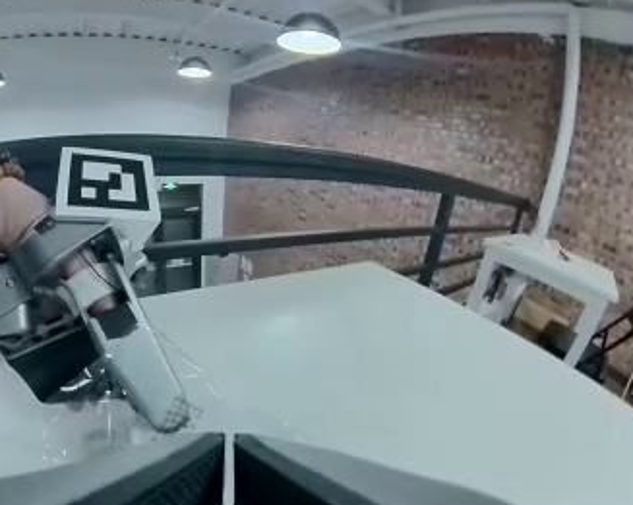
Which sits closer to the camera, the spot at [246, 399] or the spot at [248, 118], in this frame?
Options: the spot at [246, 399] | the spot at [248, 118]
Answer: the spot at [246, 399]
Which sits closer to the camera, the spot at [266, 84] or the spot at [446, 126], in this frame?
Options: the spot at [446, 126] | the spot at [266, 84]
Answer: the spot at [446, 126]
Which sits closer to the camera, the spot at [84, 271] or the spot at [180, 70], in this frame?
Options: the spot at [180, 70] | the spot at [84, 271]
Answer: the spot at [84, 271]
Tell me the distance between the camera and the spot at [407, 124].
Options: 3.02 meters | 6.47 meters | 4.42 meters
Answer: 3.02 meters
